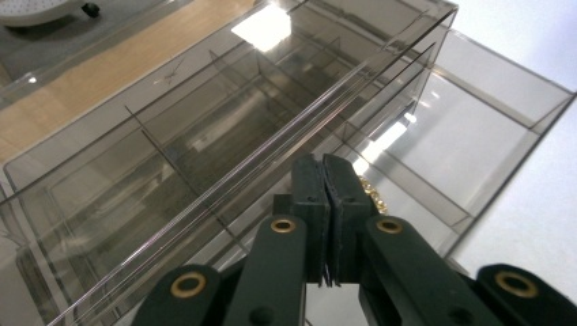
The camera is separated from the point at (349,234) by 3.1 inches.
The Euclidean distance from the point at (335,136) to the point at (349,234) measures 2.7 inches.
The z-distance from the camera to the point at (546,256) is 7.2 inches.
